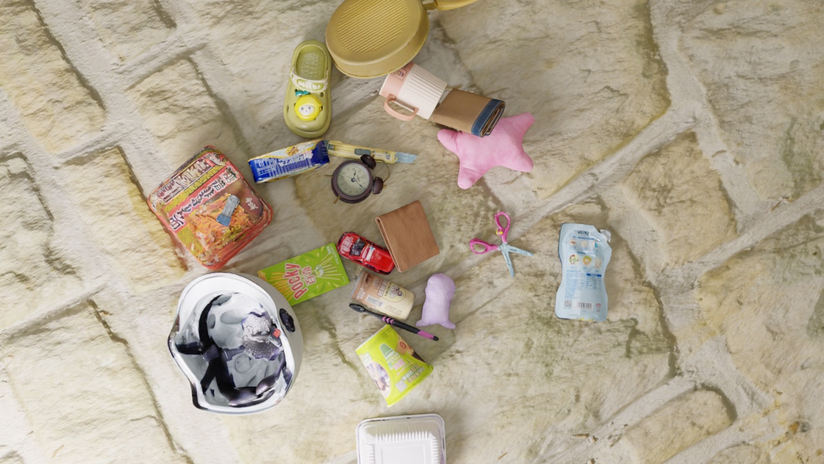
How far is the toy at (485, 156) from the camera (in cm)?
114.3
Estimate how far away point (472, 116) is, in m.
1.097
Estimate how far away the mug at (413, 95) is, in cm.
112.0
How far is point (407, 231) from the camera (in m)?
1.124
